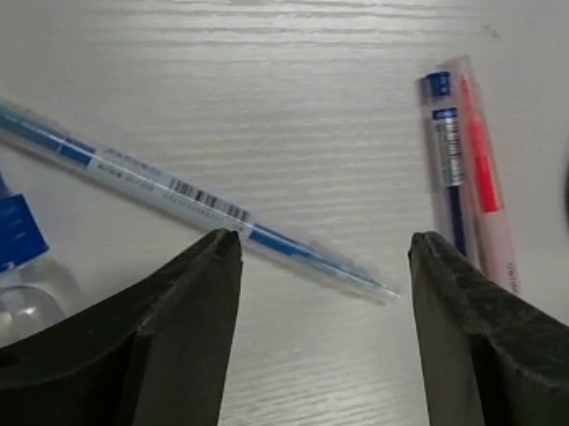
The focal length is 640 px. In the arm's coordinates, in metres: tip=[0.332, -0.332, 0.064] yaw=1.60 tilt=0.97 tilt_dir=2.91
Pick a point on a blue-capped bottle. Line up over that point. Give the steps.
Blue-capped bottle: at (15, 293)
Going straight down, the gripper lands at: (276, 233)
Offset right in the picture ≈ -0.068 m
Offset up in the picture ≈ -0.012 m
Picture right, in the arm's axes = (cos(yaw), sin(yaw)) = (cos(1.60), sin(1.60)) = (-0.029, 1.000)
Picture up, in the arm's axes = (-sin(yaw), cos(yaw)) = (-1.000, -0.029)
Move = offset right × picture right + offset up × picture up = -0.068 × (-0.029, 1.000) + (-0.012) × (-1.000, -0.029) = (0.014, -0.068) m
Goal = tip + move = (0.332, -0.332) + (0.014, -0.068) = (0.346, -0.400) m
Distance to move = √(0.014² + (-0.068)²) = 0.069 m
Lined up before the move (within 0.02 m)? 0.069 ≥ 0.02, so no
